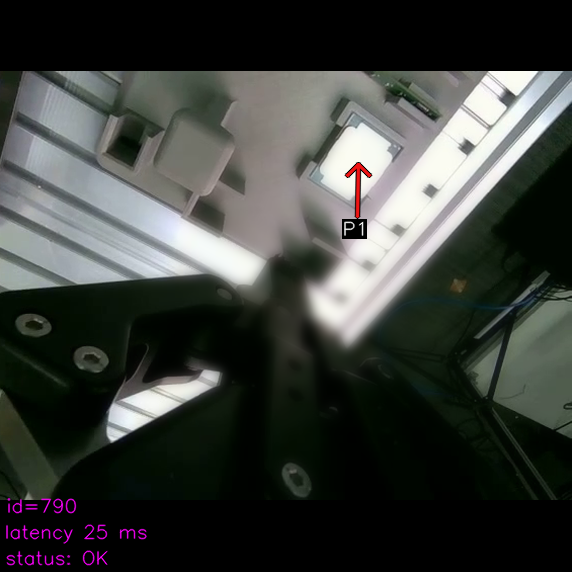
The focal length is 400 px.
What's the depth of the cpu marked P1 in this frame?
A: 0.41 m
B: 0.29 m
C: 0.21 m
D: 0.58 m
B
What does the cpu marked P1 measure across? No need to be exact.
0.04 m
